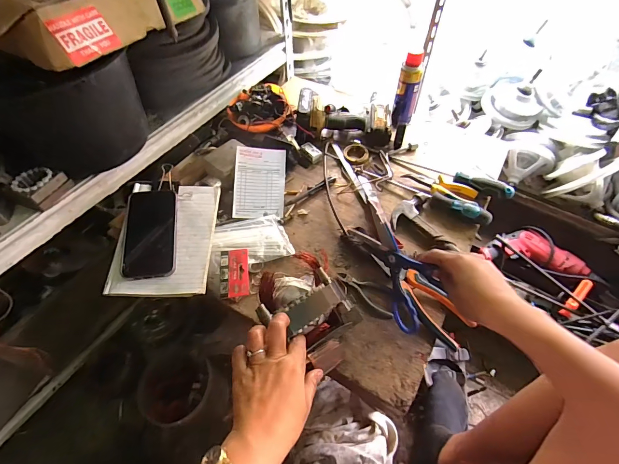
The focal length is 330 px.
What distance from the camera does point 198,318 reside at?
2.760ft

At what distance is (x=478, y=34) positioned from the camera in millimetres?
912

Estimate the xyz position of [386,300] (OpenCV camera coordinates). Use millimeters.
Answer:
(128, 114, 550)

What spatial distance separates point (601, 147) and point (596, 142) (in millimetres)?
16

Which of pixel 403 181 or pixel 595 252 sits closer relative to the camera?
pixel 403 181

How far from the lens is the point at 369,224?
637mm

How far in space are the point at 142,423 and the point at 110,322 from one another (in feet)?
0.78

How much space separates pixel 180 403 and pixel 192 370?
0.06 m

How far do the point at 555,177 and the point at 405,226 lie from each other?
1.538ft

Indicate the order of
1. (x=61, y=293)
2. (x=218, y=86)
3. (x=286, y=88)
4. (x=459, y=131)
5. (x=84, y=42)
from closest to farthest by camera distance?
(x=84, y=42) < (x=61, y=293) < (x=218, y=86) < (x=459, y=131) < (x=286, y=88)

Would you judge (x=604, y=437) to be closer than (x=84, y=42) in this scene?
Yes

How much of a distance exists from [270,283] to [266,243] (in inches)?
6.42

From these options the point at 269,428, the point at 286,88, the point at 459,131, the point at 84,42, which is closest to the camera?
the point at 269,428

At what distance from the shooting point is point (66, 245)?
699 mm

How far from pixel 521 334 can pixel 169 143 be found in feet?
2.27

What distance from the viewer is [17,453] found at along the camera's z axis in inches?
27.31

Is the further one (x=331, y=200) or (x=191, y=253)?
(x=331, y=200)

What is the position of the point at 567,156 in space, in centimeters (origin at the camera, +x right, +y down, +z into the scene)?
(61.6, -18.0, 79.0)

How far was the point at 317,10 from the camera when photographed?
3.108 feet

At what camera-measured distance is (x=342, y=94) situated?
87.7cm

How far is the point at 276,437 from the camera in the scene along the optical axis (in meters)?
0.32

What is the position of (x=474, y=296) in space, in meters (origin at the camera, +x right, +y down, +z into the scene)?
(0.191, 0.075, 0.382)

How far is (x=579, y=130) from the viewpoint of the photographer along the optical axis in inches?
31.71
